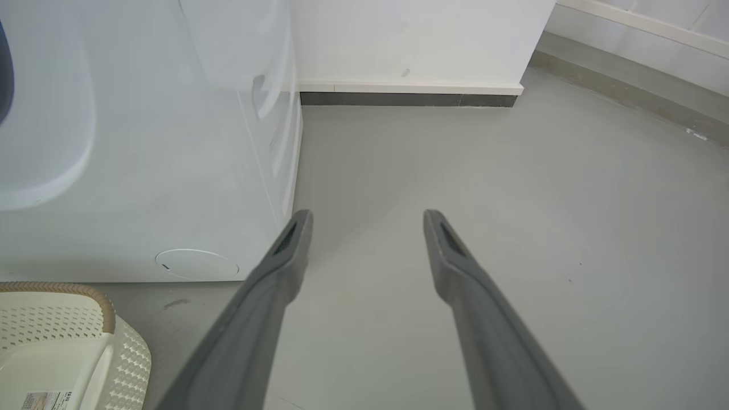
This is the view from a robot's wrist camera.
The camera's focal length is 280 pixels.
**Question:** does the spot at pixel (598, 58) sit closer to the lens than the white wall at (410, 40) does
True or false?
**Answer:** False

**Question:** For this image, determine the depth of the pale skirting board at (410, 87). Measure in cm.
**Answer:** 82cm.

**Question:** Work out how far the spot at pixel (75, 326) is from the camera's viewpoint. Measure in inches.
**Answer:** It's about 15in away.

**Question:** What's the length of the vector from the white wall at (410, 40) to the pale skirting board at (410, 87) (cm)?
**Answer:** approx 12cm

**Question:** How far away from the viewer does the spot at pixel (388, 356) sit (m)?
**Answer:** Estimated at 0.43m.

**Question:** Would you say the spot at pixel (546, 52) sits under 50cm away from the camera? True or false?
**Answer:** False

